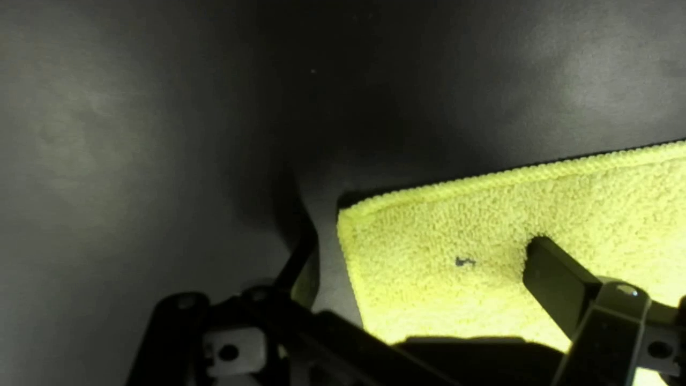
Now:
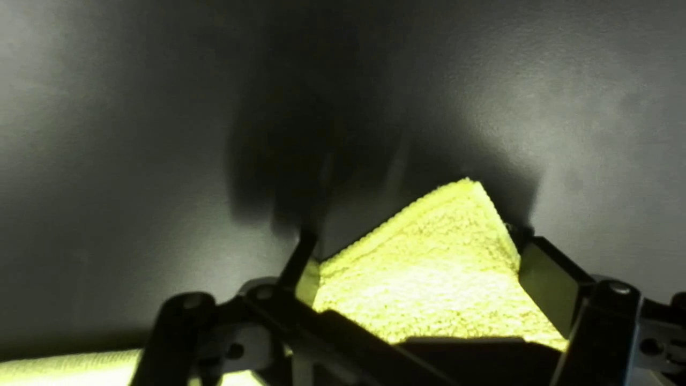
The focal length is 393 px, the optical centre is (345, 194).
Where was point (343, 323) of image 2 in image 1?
on the gripper
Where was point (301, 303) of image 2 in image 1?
on the gripper
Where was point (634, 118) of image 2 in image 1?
out of view
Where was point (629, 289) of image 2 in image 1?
on the gripper
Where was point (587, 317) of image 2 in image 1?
on the gripper
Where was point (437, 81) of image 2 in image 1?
out of view
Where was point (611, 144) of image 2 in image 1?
out of view
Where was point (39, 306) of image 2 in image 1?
out of view
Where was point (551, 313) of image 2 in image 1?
on the gripper
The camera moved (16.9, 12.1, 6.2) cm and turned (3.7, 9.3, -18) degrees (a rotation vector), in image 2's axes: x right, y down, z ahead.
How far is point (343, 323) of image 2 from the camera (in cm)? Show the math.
Match in image 1: it moves with the camera, so can't triangulate
Depth by eye ≈ 9.2 cm
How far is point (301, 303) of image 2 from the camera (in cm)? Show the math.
Match in image 1: it moves with the camera, so can't triangulate
Depth by eye ≈ 10.7 cm
